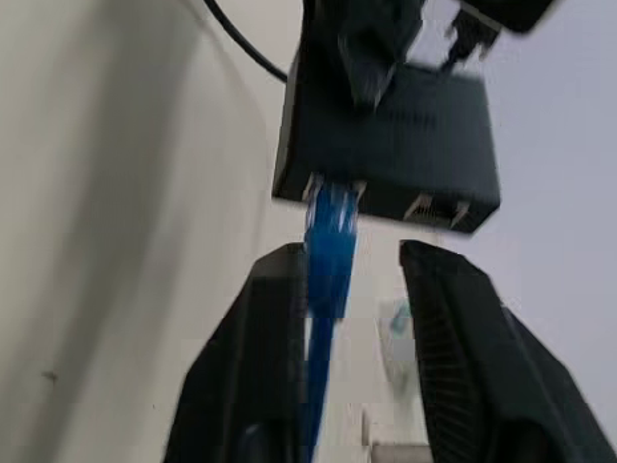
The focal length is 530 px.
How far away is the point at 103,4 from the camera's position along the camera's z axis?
0.716ft

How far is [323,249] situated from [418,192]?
1.22 inches

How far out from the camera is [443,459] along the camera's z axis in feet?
0.245

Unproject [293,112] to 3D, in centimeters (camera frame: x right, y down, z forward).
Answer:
(-0.4, -2.9, 12.8)

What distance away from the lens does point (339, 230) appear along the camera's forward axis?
4.56 inches

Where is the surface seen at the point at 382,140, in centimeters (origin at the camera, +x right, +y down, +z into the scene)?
(1.8, -2.3, 13.0)

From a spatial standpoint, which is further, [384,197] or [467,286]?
[384,197]

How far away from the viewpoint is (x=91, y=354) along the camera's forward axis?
17.2 centimetres

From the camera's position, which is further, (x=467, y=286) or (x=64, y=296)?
(x=64, y=296)

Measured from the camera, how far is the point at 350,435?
397 millimetres

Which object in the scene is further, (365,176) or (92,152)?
(92,152)

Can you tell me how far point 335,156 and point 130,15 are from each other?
0.164 m

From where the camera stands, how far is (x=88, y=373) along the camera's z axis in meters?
0.169

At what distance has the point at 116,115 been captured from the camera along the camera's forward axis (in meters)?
0.212

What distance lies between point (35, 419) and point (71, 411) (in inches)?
0.52

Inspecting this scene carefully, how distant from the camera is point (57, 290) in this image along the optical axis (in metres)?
0.165

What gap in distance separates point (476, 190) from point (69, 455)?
0.139m

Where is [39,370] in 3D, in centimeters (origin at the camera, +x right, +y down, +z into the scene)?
(-7.9, 4.1, 15.3)

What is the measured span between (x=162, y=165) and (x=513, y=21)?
154 millimetres

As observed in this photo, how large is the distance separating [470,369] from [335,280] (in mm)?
50

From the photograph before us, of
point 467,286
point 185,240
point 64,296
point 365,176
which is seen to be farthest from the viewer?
point 185,240

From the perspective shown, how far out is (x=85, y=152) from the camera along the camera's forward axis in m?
0.191

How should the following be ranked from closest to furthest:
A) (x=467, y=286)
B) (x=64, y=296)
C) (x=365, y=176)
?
1. (x=467, y=286)
2. (x=365, y=176)
3. (x=64, y=296)
